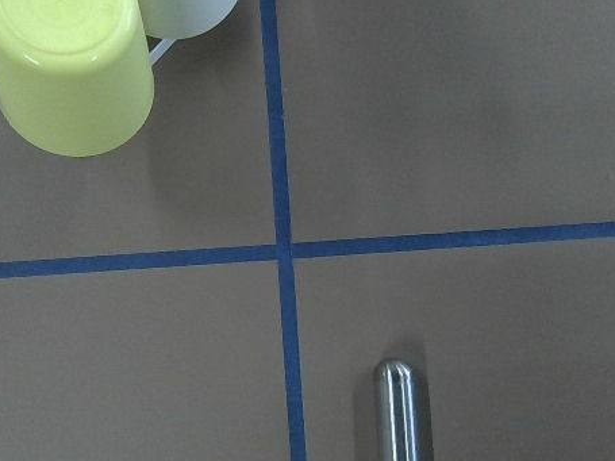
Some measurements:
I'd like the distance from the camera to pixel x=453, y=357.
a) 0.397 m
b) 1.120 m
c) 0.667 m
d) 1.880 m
a) 0.397 m
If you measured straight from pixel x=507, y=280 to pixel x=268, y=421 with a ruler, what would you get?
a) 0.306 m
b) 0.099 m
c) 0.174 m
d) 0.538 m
c) 0.174 m
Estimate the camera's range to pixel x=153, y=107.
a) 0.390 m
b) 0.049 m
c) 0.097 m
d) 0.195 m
a) 0.390 m
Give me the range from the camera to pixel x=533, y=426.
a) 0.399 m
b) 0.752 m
a) 0.399 m
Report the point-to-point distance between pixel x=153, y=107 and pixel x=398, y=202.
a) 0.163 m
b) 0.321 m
a) 0.163 m
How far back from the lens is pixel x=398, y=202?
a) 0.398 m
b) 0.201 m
a) 0.398 m
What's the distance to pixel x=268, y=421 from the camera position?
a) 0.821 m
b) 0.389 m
b) 0.389 m
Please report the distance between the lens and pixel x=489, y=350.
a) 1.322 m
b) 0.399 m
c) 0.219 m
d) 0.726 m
b) 0.399 m
